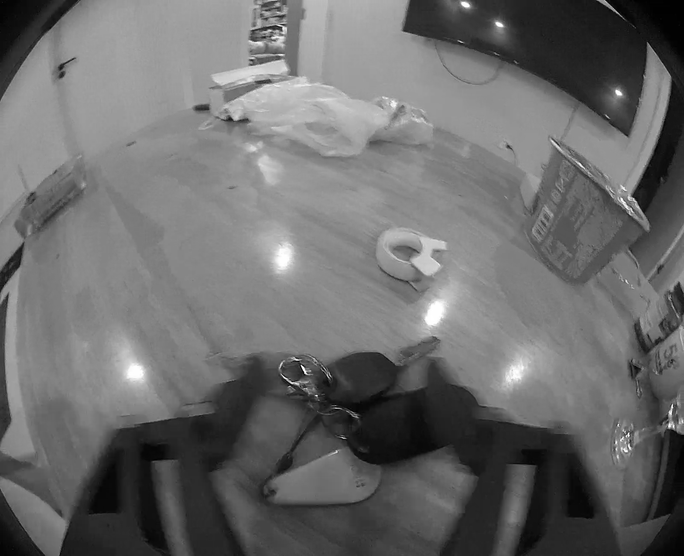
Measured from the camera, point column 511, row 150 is 129.2 cm away.
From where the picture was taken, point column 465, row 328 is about 15.2 cm away.
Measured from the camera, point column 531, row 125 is 107.1 cm away.
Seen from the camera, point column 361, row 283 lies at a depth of 16.6 cm.
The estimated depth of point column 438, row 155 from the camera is 31.8 cm.
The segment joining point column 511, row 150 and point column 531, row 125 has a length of 25.4 cm.
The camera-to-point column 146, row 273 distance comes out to 15.4 cm.
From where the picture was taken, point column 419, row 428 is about 9.8 cm away.
